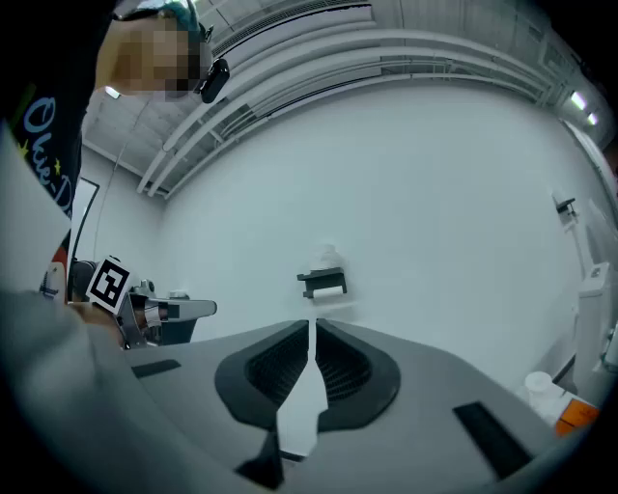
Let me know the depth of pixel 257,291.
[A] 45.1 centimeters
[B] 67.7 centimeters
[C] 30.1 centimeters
[B]
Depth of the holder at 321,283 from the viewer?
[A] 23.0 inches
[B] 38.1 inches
[A]
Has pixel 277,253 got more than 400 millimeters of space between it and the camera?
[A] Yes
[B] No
[A]
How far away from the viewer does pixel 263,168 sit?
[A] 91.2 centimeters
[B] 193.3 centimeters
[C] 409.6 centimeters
[A]
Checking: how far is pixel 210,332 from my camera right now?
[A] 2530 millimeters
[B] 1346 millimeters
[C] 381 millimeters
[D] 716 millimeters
[D]
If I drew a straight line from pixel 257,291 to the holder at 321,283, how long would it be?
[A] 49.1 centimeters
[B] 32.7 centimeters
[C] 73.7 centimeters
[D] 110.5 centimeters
[B]
